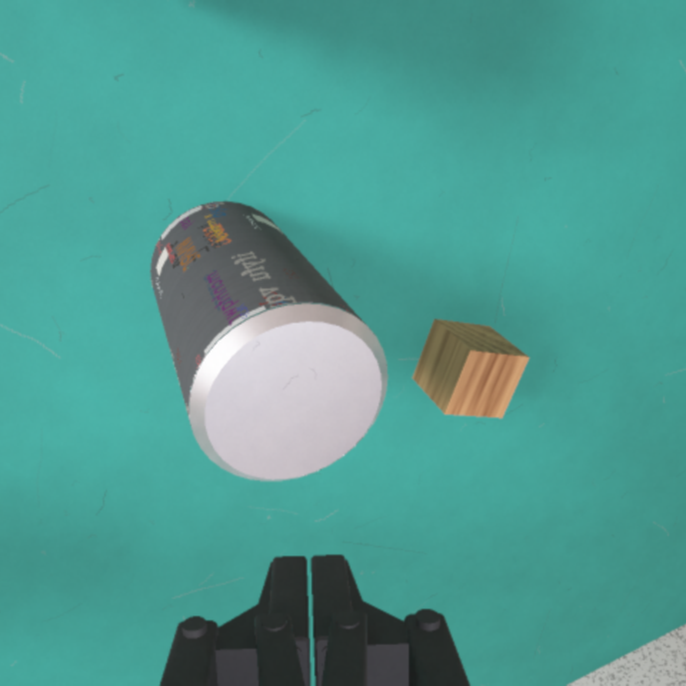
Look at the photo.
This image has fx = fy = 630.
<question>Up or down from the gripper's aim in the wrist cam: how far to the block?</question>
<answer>up: 0.9 cm</answer>
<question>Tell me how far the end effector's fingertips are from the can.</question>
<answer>7.1 cm</answer>
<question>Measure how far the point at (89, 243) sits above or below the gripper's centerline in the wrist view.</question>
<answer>up: 7.5 cm</answer>
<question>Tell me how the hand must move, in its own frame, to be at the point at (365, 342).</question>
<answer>right: 1.8 cm / up: 4.9 cm / forward: 6.0 cm</answer>
